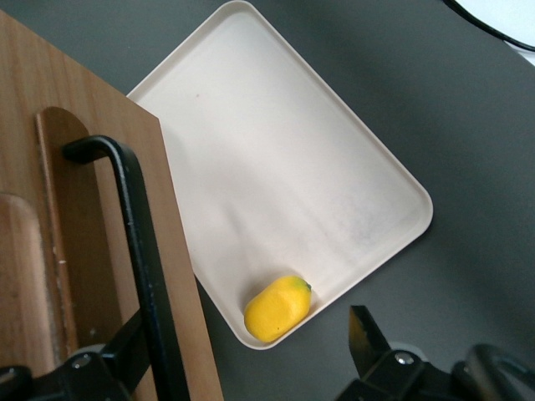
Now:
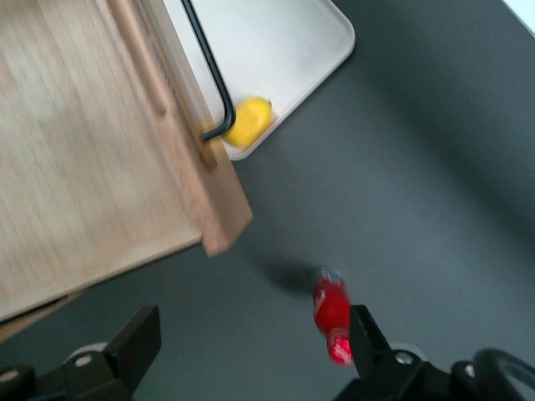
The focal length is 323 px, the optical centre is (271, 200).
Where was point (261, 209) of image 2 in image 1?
out of view
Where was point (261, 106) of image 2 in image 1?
[296, 295]
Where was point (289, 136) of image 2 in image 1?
[334, 329]
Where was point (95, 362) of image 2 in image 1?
on the gripper
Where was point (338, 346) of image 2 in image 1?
out of view
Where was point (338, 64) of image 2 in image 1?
[409, 243]
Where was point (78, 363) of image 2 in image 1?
on the gripper
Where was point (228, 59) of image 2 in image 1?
[264, 220]
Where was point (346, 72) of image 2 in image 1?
[419, 253]
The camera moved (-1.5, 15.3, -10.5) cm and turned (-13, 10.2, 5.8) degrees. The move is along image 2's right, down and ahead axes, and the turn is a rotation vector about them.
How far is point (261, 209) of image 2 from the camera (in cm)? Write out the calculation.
Same point in image 1: out of view, so can't triangulate
Depth by eye ≈ 51.3 cm
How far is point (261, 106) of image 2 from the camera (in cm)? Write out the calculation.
Same point in image 1: (296, 295)
Lens distortion: small
With the camera's turn undone = (296, 295) rotated by (13, -10.2, -5.8) degrees = (244, 219)
Disparity in y = 219 − 106 = 113 px
Pixels from centre = 219 − 200 = 19 px
Depth = (focal length × move down − pixels from centre × move ahead) / disparity = (323 × 15.3 − 19 × (-10.5)) / 113 = (4941.9 − (-199.5)) / 113 = 5141.4 / 113 = 45.5 cm
